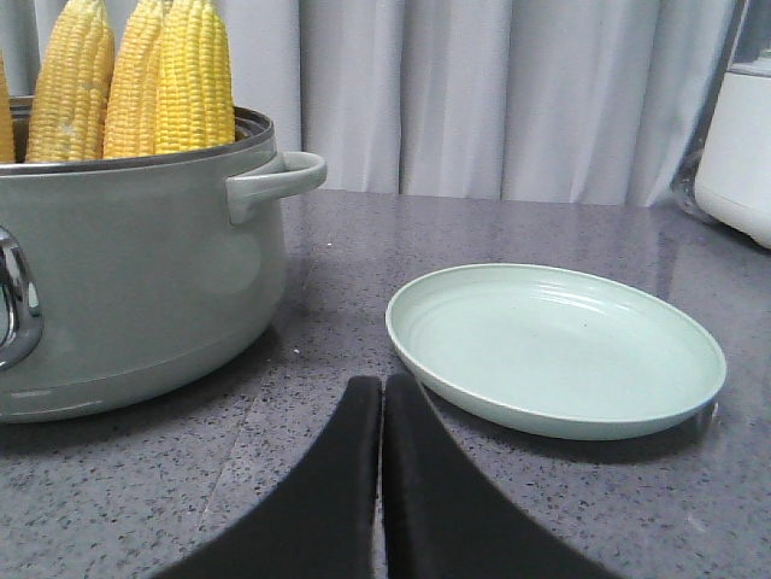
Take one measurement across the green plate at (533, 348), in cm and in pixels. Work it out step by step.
Actual size ≈ 18.5 cm
Opposite edges: (386, 324), (723, 380)
Size in the image = √((723 - 386)² + (380 - 324)²) = 342 px
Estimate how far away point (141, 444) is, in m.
0.297
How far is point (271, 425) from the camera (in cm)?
31.5
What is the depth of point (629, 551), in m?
0.248
